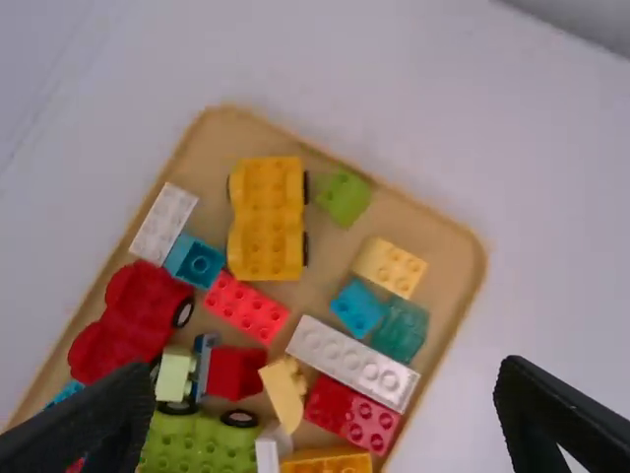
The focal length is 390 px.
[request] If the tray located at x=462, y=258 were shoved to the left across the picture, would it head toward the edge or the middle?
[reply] the middle
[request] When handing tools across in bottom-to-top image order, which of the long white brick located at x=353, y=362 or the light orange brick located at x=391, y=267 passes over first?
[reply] the long white brick
